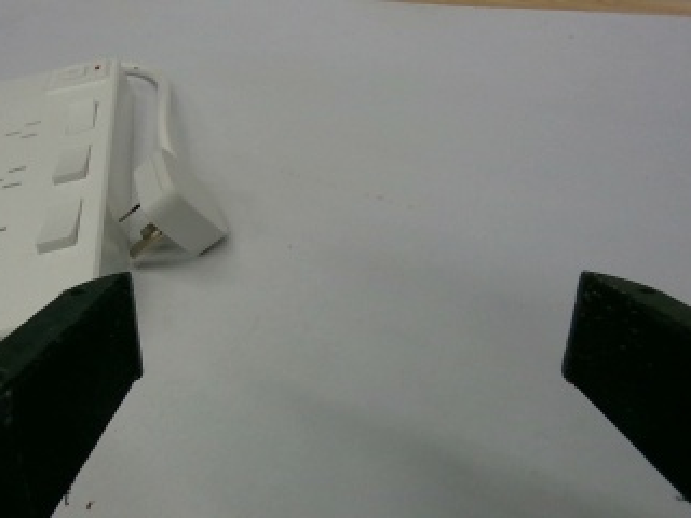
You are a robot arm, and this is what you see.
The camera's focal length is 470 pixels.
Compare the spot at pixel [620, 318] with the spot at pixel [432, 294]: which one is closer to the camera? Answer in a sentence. Of the spot at pixel [620, 318] and the spot at pixel [432, 294], nearest the camera position is the spot at pixel [620, 318].
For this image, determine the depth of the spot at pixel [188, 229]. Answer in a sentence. Looking through the camera, the spot at pixel [188, 229] is about 17.8 centimetres away.
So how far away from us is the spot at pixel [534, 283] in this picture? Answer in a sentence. From the lens, the spot at pixel [534, 283] is about 17.3 centimetres away.
